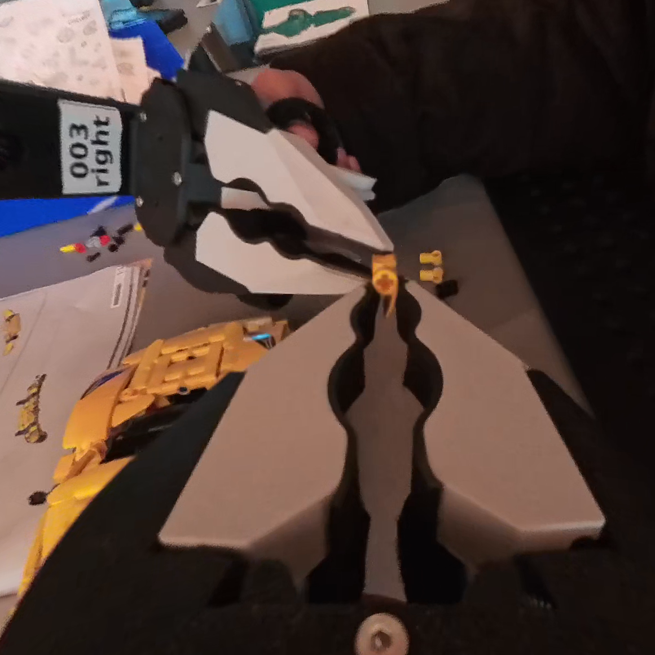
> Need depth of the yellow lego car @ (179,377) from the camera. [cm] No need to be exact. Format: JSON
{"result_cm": 27}
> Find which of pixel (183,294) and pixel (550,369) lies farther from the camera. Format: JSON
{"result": "pixel (183,294)"}
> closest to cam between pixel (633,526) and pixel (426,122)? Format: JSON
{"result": "pixel (633,526)"}
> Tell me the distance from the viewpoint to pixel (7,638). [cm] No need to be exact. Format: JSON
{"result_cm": 6}
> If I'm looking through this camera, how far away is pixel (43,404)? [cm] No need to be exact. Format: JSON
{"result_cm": 34}
